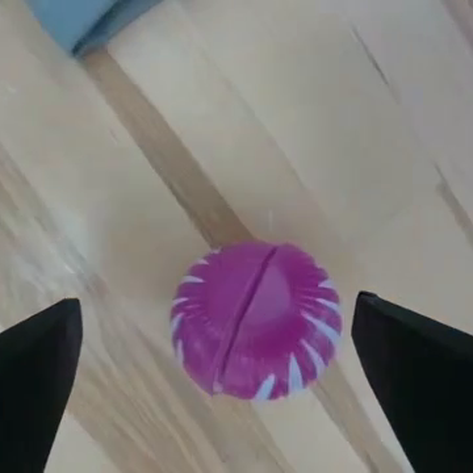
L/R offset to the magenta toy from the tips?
1.4 cm to the right
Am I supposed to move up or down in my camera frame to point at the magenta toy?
down
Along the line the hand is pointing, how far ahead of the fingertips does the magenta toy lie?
1.5 cm
